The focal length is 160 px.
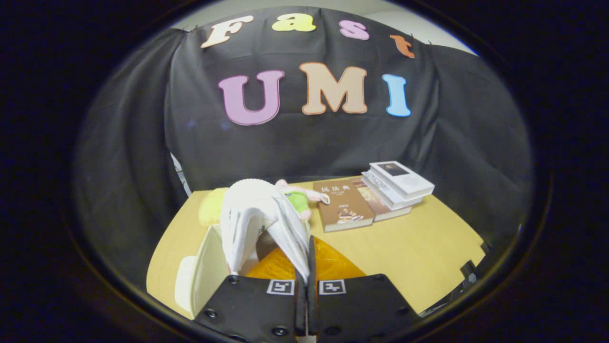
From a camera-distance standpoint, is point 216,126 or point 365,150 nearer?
point 216,126

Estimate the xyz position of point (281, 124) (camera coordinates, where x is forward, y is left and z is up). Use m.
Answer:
(0.665, 0.117, 0.276)

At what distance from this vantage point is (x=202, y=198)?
607 millimetres

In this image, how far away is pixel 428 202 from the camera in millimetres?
534

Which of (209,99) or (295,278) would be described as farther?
(209,99)

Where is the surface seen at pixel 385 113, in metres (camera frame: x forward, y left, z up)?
(0.691, -0.416, 0.394)

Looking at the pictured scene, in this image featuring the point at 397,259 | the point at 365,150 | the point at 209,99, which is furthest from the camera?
the point at 365,150

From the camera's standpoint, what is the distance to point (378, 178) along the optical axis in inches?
23.77

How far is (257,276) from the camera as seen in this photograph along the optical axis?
7.5 centimetres

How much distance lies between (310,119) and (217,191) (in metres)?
0.53

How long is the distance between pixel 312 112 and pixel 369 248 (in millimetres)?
656

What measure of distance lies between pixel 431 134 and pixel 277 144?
98.7 cm

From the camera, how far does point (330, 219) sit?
445 millimetres

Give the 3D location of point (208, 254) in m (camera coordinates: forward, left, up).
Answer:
(0.197, 0.170, -0.151)

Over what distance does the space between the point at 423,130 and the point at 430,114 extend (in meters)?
0.16

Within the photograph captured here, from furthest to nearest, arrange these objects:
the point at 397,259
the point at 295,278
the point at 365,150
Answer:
the point at 365,150
the point at 397,259
the point at 295,278

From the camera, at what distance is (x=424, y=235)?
377 mm

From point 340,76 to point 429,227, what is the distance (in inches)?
32.50

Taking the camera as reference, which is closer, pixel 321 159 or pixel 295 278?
pixel 295 278

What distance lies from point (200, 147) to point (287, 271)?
2.636 feet

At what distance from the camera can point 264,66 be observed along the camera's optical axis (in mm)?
503

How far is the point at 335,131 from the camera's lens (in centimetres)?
71.7

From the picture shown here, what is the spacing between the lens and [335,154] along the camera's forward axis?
2.543 ft
